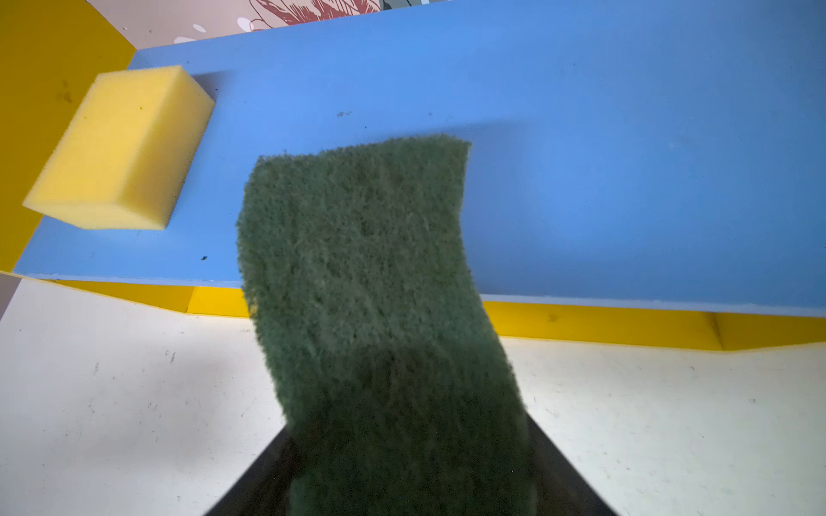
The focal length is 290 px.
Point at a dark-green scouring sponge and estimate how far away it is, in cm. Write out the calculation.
Position in the image: (380, 250)
Endpoints: (267, 363), (487, 317)
Size in pixels = sqrt((487 - 267)^2 + (363 - 317)^2) = 225 px
Actual size ≈ 6.0 cm
Distance from the camera = focal length * actual size / size in pixels = 290 * 6.0 / 225 = 7.7 cm
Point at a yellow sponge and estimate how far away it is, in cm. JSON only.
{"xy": [110, 181], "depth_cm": 16.5}
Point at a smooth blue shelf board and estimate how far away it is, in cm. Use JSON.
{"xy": [641, 115], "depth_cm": 14.9}
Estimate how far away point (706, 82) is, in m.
0.148
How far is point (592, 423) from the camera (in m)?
0.226
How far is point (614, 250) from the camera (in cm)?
12.9
